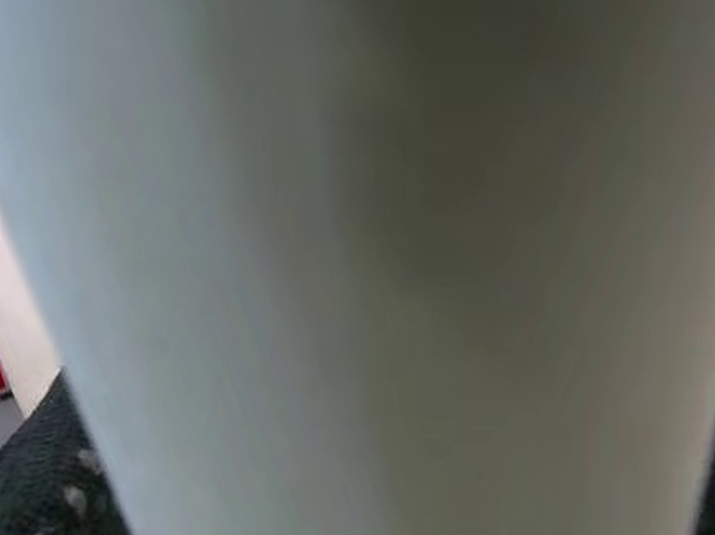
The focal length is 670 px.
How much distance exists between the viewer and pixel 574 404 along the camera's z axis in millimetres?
51

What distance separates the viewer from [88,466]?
6.5 cm

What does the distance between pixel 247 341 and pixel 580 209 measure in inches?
0.99

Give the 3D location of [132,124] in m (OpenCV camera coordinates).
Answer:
(-0.016, -0.010, 0.047)

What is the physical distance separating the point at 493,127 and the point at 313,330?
0.060ft

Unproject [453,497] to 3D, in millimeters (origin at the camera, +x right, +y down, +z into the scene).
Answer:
(8, 18, 53)

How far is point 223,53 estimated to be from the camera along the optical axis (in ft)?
0.140

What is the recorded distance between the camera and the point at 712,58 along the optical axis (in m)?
0.046

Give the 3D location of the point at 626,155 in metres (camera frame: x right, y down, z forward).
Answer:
(0.018, -0.007, 0.045)

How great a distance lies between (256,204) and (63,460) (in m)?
0.037

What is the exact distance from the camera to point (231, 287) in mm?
48

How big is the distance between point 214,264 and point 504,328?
0.069ft

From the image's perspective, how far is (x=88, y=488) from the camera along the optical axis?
0.208 ft

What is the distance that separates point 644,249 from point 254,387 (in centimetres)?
3.0

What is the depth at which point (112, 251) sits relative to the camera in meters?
0.053

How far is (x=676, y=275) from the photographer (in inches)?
2.00

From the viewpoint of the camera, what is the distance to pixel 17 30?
56 mm
